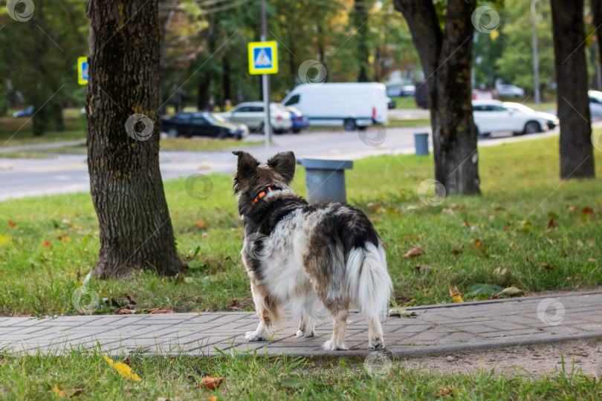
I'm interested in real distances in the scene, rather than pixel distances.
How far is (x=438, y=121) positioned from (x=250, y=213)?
21.8 feet

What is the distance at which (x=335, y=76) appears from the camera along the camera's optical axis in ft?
195

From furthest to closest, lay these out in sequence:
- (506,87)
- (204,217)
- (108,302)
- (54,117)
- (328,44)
(506,87)
(328,44)
(54,117)
(204,217)
(108,302)

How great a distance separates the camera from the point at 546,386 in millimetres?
3475

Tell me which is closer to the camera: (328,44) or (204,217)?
(204,217)

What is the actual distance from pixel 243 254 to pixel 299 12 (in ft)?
150

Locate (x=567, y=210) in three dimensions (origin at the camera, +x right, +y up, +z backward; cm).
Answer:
(350, -13, -909)

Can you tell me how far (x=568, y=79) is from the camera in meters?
13.1

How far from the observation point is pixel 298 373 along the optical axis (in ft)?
12.8

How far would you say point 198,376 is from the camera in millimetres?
3854

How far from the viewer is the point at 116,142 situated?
6223 mm

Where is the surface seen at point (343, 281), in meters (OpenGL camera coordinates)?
(0.26, -0.49, -4.16)

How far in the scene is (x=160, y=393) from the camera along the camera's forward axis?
11.7 feet

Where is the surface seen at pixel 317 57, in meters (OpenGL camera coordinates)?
(1.24, 10.65, -51.41)

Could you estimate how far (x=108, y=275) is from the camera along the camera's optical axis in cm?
638

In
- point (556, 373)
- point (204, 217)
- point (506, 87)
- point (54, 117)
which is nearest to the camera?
point (556, 373)

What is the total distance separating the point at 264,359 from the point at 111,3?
363 centimetres

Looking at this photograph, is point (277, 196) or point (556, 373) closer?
point (556, 373)

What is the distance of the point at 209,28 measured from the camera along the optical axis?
36844 millimetres

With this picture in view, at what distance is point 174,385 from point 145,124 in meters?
3.17

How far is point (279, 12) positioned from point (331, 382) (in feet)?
152

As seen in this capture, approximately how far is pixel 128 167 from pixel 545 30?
200 ft
